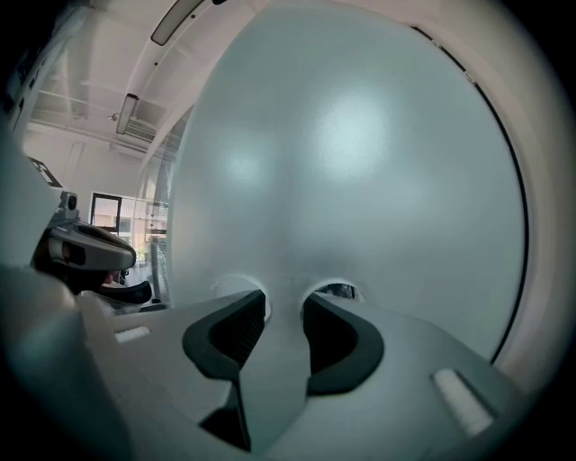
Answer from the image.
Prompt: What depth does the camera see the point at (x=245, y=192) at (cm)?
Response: 12.5

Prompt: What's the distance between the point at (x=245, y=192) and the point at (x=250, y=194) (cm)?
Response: 0.6

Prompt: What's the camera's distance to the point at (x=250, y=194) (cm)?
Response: 12.4

